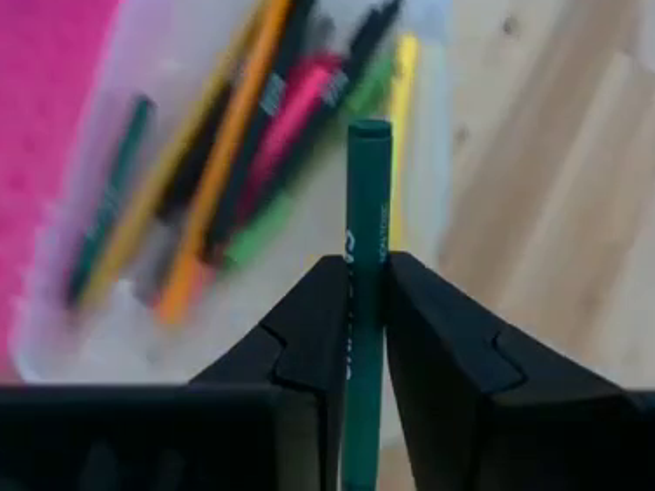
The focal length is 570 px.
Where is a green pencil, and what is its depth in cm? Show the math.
Pixel: (110, 202)
Edges: (71, 305), (148, 100)
Span in pixels = √((148 - 71)² + (305 - 100)²) = 219 px
True span ≈ 8.5 cm
Distance = focal length × true span / span in pixels = 570 × 8.5 / 219 = 22.1 cm
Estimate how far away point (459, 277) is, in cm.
24.1
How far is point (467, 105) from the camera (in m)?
0.27
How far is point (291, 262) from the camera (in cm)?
22.8
